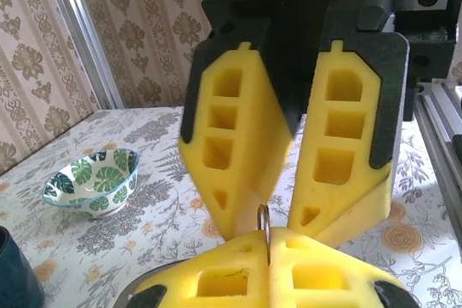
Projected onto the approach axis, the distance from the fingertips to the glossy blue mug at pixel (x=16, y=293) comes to 127 mm.
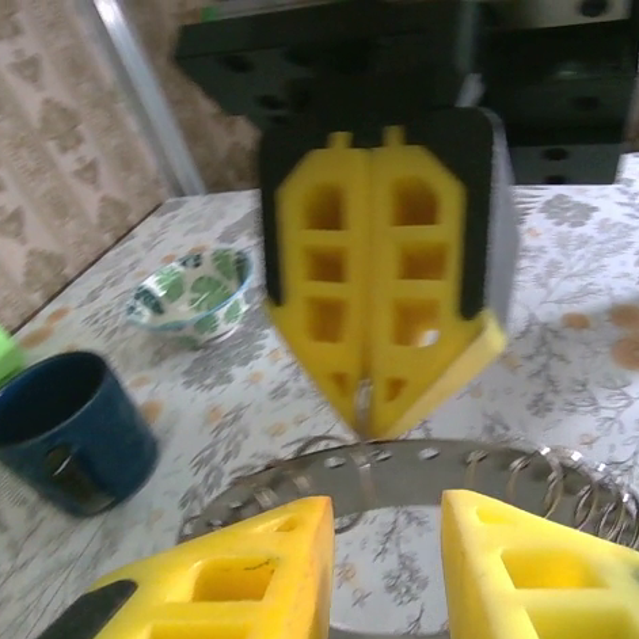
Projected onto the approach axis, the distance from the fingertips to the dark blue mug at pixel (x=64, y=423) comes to 190 mm.
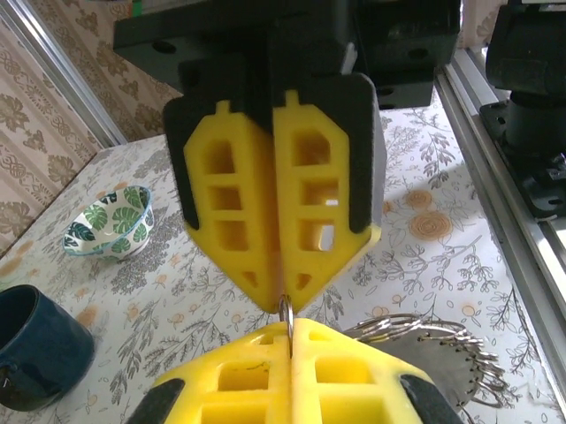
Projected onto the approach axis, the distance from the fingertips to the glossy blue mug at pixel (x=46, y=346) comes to 149 mm.
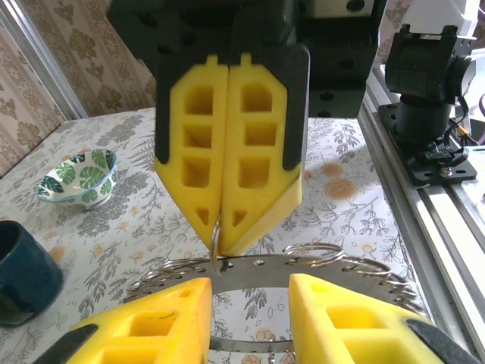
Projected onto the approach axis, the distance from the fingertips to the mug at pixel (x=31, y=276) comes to 165 mm.
